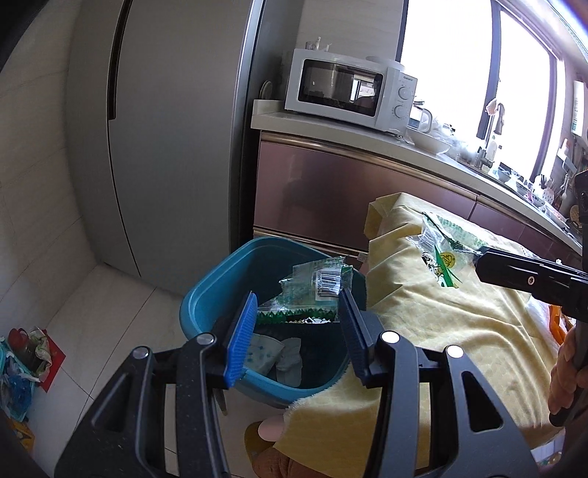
yellow cloth position in the image - x=434, y=316
depth reading for the spot at pixel x=469, y=277 - 9.5 inches
depth reading for the spot at pixel x=283, y=244 - 12.9 inches
white microwave (x, y) - x=349, y=88
distance camera to the brown cabinet located at x=331, y=191 - 25.6 inches
pixel of the blue trash bin - x=206, y=294
